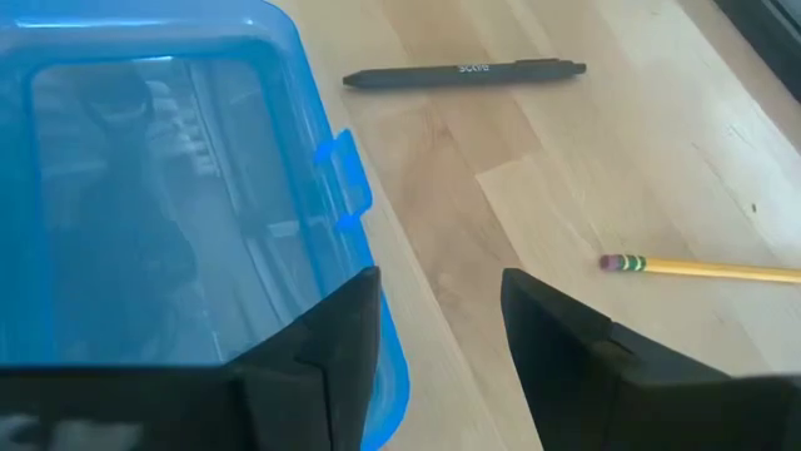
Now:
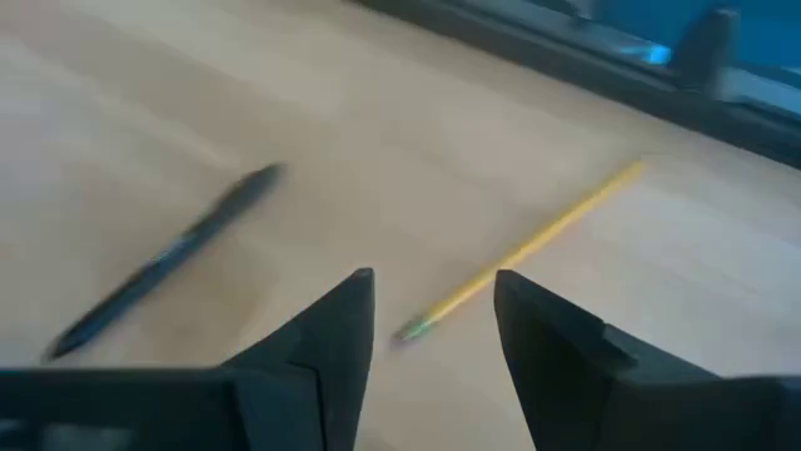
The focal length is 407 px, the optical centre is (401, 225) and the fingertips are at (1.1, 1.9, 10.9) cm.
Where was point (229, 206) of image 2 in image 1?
[525, 71]
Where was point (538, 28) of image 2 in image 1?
out of view
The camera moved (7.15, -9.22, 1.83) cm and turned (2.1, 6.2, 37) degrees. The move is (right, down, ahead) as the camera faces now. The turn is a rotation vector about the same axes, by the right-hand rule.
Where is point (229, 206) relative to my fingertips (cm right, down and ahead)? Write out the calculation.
Same point in image 1: (525, 71)
Lens distortion: small
Corrected for the turn = (525, 71) rotated by (-2.1, -6.2, -37) degrees = (371, 60)
Shift in y = 60 - 206 = -146 px
Pixels from centre = 60 - 225 = -165 px
Depth = (focal length * move down - pixels from centre * move ahead) / shift = (407 * (-9.22) - (-165) * 1.83) / (-146) = (-3752.54 - (-301.95)) / (-146) = -3450.59 / (-146) = 23.6 cm
Right of the camera = (x - centre x) * depth / focal length = (229 - 401) * 23.6 / 407 = -10.0 cm
Down from the camera = (y - centre y) * depth / focal length = (206 - 225) * 23.6 / 407 = -1.1 cm
From the fingertips = (right, down, depth) - fingertips = (-10.0, -1.1, 23.6) - (1.1, 1.9, 10.9) = (-11.1, -3.0, 12.7) cm
Between the fingers? no
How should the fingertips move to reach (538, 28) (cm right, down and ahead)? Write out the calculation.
Same point in image 1: out of view, so can't triangulate
Depth by eye ~ 27.9 cm
Right of the camera ~ 9.5 cm
Down from the camera ~ -13.7 cm
From the fingertips = (right, down, depth) - fingertips = (9.5, -13.7, 27.9) - (1.1, 1.9, 10.9) = (8.4, -15.6, 17.0) cm
Between the fingers? no
